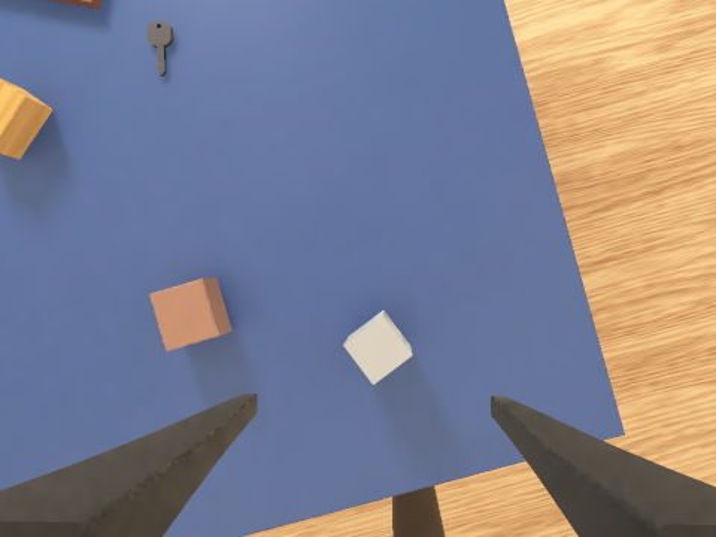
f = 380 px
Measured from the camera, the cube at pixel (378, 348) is 27cm away.
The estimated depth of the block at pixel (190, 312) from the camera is 30cm.
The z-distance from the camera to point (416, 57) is 31cm.
